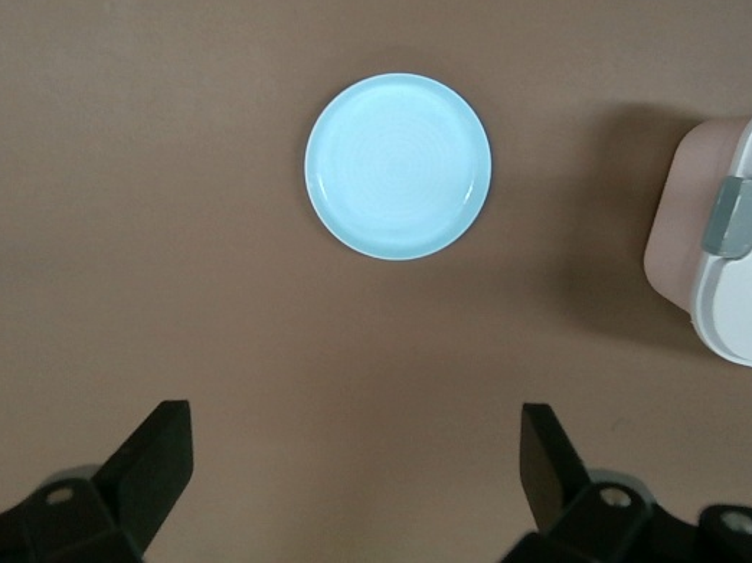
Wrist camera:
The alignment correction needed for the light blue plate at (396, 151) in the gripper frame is 0.016 metres right and 0.099 metres up.
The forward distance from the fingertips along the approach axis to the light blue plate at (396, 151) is 0.414 metres.
